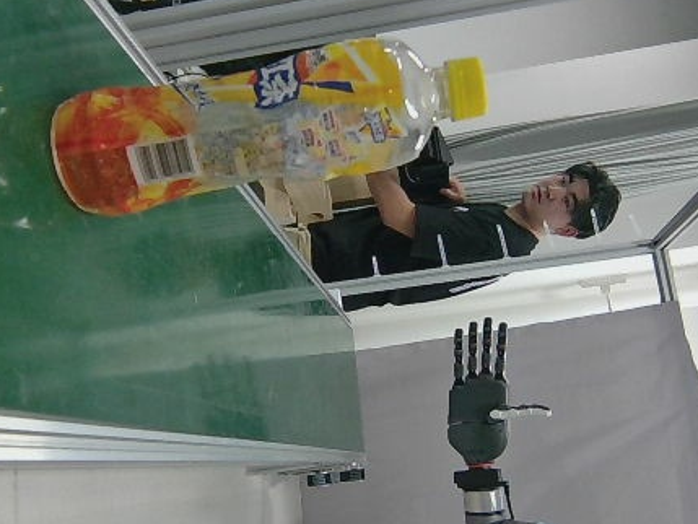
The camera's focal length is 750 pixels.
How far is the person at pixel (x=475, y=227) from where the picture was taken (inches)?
about 77.4 in
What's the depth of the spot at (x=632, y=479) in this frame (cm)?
about 164.0 cm
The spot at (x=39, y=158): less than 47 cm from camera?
yes
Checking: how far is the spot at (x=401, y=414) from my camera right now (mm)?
about 1754 mm
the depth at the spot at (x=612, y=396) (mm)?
about 1698 mm
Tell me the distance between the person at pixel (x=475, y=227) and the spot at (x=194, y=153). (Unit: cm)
about 162.6 cm
